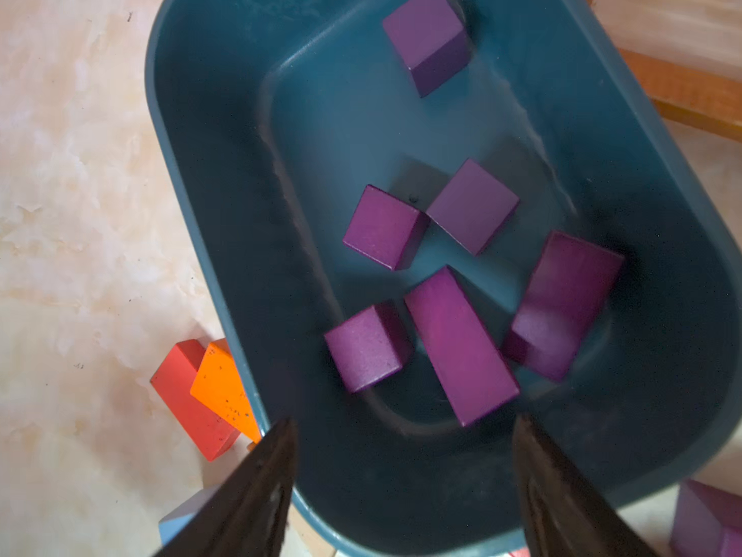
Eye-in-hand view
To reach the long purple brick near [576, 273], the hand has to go right.
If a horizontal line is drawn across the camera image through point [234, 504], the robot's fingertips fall above it.
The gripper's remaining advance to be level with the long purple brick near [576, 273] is 0.06 m.
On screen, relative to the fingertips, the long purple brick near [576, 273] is higher.
